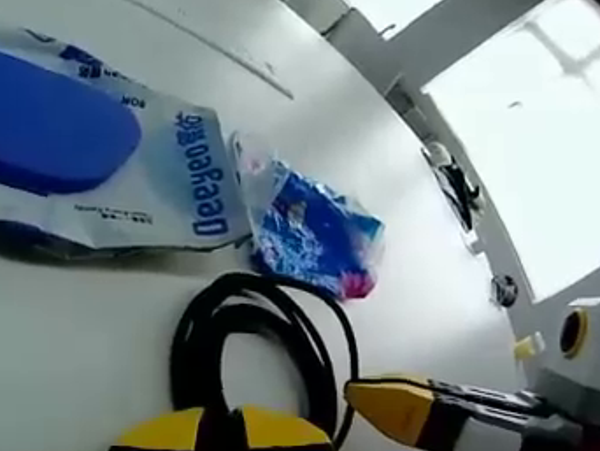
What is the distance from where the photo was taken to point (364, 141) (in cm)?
59.6

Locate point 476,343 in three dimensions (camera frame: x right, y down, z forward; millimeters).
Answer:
(340, 208, 613)

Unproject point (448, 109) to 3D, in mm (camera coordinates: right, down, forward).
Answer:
(1134, -852, 2518)

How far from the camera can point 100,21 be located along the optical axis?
0.702ft

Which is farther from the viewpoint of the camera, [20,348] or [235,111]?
[235,111]

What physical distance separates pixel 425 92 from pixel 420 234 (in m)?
2.421

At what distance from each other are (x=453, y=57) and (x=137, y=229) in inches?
119.31

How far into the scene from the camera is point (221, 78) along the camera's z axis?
31.0cm

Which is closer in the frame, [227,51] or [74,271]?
[74,271]

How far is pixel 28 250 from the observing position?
10.8 centimetres

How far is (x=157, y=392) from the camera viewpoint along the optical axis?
123 mm

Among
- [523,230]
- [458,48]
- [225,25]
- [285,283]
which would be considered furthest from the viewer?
[458,48]

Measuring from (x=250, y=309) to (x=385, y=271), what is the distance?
0.229 meters

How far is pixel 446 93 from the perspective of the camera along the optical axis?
254.1cm

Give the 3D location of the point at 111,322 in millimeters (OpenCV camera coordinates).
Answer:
(-70, 37, 123)

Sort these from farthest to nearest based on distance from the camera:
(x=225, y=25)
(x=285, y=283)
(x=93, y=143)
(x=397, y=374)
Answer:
(x=225, y=25) → (x=285, y=283) → (x=397, y=374) → (x=93, y=143)

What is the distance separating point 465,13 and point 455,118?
39.23 inches

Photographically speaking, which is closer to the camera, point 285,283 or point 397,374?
point 397,374

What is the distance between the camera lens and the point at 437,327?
1.451ft

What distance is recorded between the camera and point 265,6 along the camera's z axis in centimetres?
66.8

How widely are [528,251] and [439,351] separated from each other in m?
2.068

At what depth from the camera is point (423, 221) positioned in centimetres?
66.2

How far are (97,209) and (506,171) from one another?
2576 mm
